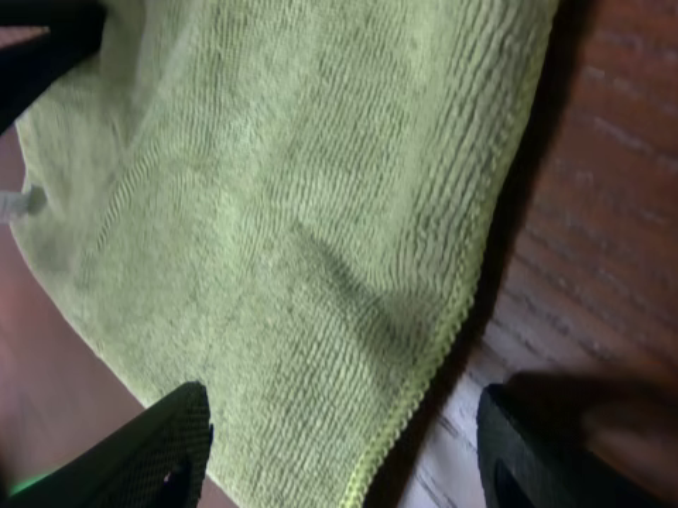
### To place the duller green cloth at (270, 148) at the small white tag, which direction across the image would it travel, left or right?
(1) right
(2) left
2

### Is the small white tag positioned nearer to the camera than the duller green cloth at (270, 148), or farther away from it? Select closer or farther.
(1) closer
(2) farther
2

### In which vertical direction, as seen in the image, should the gripper move to get closer to the duller green cloth at (270, 148)?
(1) up
(2) down
1

